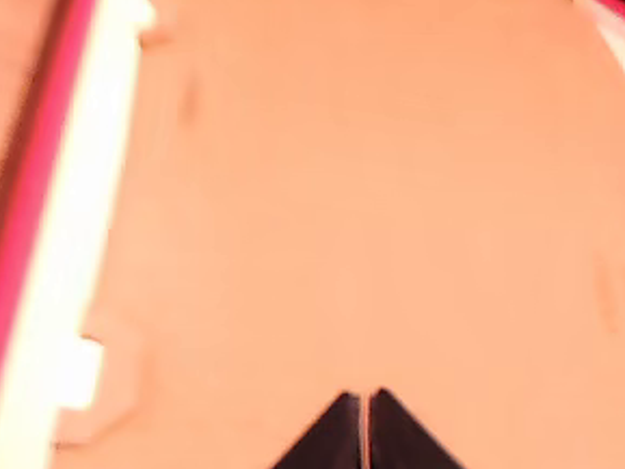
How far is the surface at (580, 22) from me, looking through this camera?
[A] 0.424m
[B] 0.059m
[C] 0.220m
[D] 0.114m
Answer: A
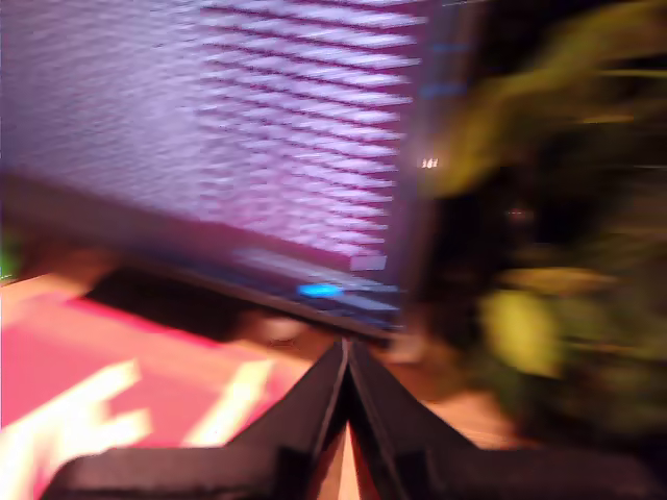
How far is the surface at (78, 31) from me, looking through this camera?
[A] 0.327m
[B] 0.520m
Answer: A
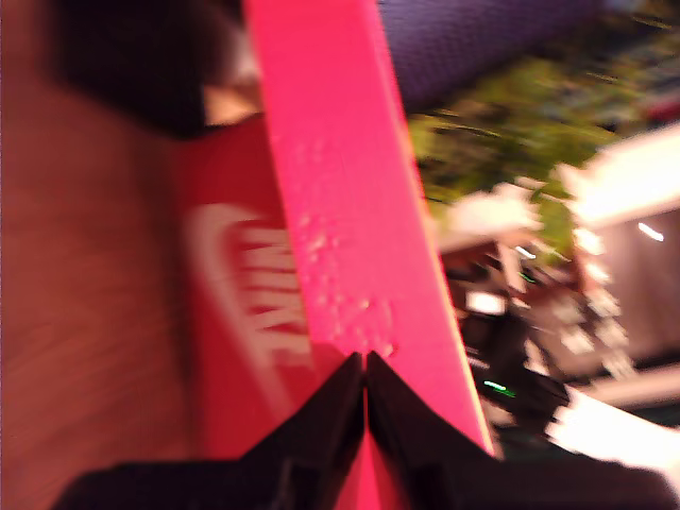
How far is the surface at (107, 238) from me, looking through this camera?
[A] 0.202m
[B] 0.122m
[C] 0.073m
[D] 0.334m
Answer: D
